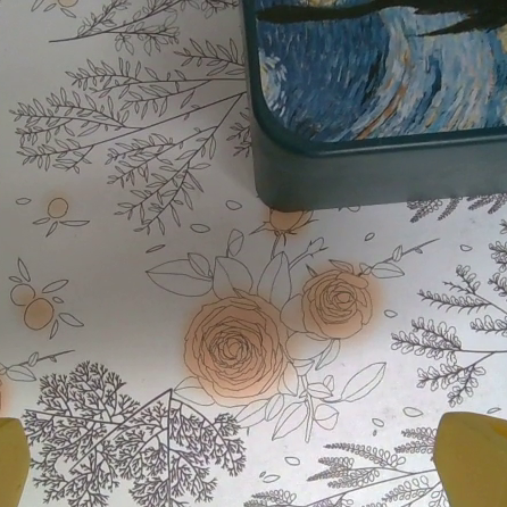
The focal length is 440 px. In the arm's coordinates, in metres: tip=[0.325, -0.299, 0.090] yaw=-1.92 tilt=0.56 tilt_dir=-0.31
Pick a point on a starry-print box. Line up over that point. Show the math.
Starry-print box: at (387, 101)
Going straight down, the gripper lands at: (235, 385)
Gap right in the image ~ 0.035 m
Gap up in the image ~ 0.071 m
Image right, in the arm's axes = (cos(yaw), sin(yaw)) = (cos(-1.92), sin(-1.92)) = (-0.342, -0.940)
Image up, in the arm's axes = (-sin(yaw), cos(yaw)) = (0.940, -0.342)
Move = gap right * image right + gap up * image up = 0.035 * (-0.342, -0.940) + 0.071 * (0.940, -0.342) = (0.055, -0.057) m
Goal = tip + move = (0.325, -0.299) + (0.055, -0.057) = (0.380, -0.356) m
Length of the move = sqrt(0.055**2 + (-0.057)**2) = 0.079 m
Already lined up (within 0.02 m)? 0.079 >= 0.02, so no
